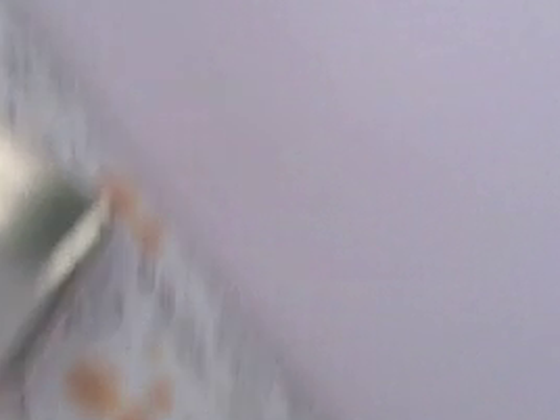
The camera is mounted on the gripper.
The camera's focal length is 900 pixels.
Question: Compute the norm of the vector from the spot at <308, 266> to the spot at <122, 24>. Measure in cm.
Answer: Around 24.1 centimetres.

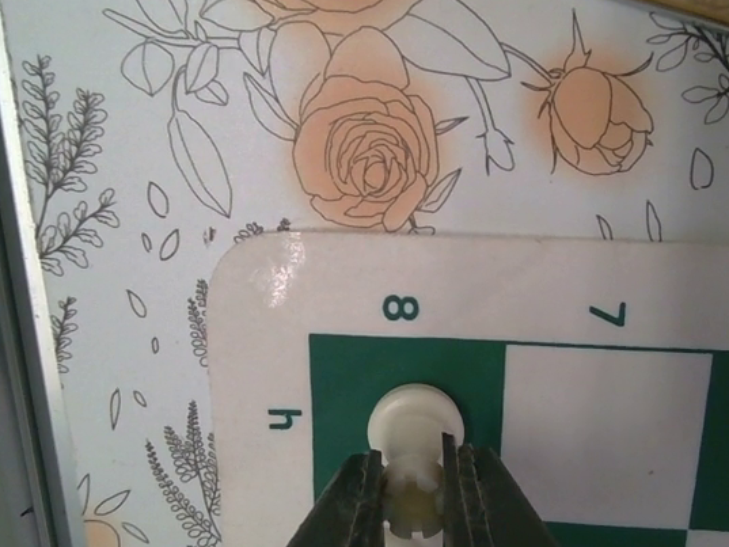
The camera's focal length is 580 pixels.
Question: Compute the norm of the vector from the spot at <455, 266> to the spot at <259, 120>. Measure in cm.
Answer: Around 4.3 centimetres.

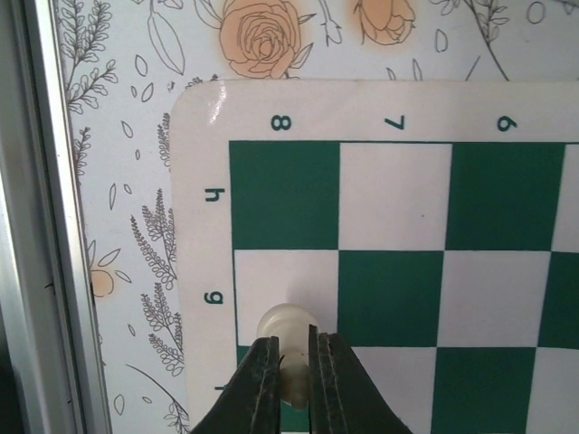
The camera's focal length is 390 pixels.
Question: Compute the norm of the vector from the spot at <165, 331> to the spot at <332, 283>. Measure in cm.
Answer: Around 6.5 centimetres.

